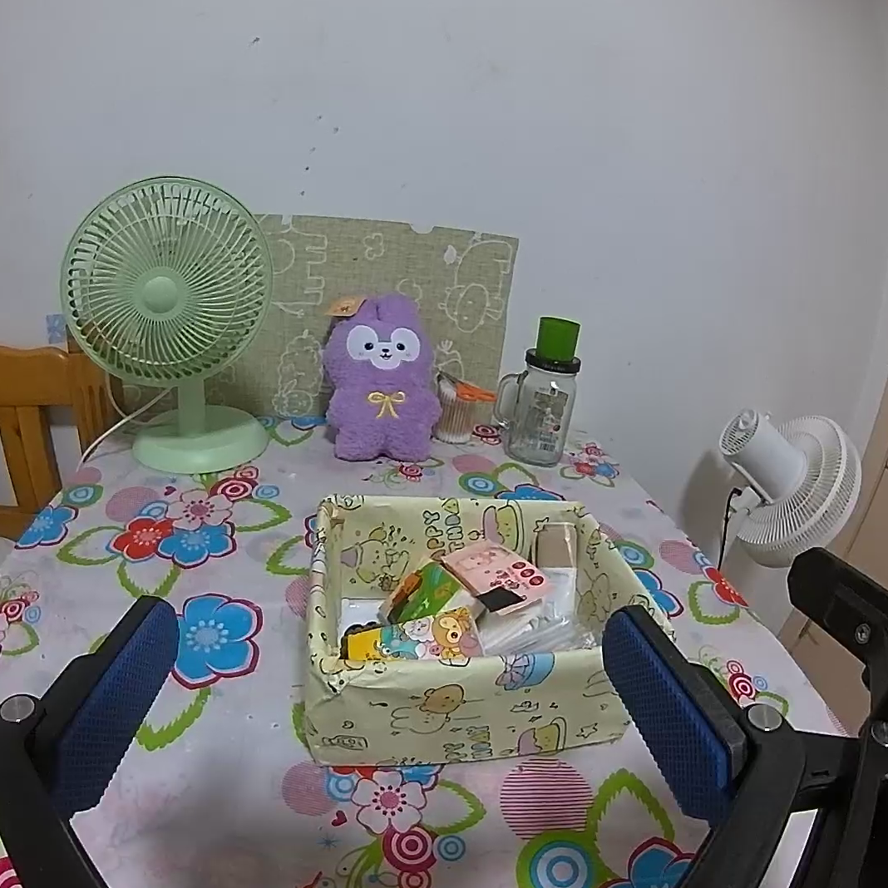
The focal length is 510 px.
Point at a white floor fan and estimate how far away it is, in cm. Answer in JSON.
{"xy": [800, 468], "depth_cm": 64.8}
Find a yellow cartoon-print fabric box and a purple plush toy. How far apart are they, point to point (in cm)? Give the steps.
Yellow cartoon-print fabric box: at (523, 704), depth ≈ 23.2 cm
Purple plush toy: at (384, 408), depth ≈ 59.5 cm
Offset across the image ≈ 19.4 cm
Depth offset = 59.5 - 23.2 = 36.3 cm
Straight-line distance = √(offset across the image² + depth offset²) = √(19.4² + 36.3²) = 41.2 cm
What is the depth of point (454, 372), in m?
0.729
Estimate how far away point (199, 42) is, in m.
0.481
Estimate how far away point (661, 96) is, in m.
0.563
